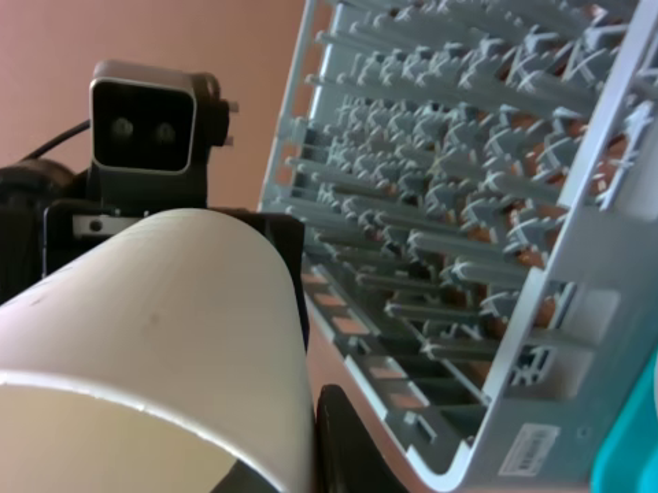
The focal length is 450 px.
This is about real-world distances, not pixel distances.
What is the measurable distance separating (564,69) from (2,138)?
0.84m

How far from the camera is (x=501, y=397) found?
213 mm

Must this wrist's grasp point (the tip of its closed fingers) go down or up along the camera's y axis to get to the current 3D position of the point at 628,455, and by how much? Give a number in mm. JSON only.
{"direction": "down", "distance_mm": 76}

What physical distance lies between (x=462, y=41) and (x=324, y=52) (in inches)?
9.70

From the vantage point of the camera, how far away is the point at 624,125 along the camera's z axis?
19.6 centimetres

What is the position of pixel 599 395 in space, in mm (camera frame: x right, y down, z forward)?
(138, 76, 232)

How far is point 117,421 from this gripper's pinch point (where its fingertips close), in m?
0.05

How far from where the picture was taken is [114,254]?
0.09 metres

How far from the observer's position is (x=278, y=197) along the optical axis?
24.53 inches

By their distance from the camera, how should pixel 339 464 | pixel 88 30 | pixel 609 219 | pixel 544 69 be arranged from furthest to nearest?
1. pixel 88 30
2. pixel 544 69
3. pixel 609 219
4. pixel 339 464

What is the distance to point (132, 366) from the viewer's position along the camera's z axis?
2.35 inches

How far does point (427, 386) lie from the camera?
330 mm

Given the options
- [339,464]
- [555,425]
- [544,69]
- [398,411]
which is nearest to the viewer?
[339,464]

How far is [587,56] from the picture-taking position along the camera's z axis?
0.29 m

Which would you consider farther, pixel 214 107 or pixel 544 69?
pixel 544 69

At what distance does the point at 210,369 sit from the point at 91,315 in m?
0.02

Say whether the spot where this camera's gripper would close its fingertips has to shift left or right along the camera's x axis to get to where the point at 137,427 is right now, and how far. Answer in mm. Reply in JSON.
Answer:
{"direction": "left", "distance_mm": 42}

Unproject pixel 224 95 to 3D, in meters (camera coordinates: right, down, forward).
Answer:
(-0.188, -0.270, 0.784)

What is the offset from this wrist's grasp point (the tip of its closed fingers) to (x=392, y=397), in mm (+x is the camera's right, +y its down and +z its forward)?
(47, 69, 210)

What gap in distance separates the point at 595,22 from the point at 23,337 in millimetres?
353

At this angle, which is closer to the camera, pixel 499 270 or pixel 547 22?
pixel 499 270

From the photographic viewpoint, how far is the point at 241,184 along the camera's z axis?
843mm

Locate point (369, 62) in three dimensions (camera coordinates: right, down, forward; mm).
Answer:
(48, -224, 540)

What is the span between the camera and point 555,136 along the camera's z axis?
1.003ft

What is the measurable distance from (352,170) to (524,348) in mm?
404

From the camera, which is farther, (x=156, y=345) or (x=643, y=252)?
(x=643, y=252)

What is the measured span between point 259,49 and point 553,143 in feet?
2.00
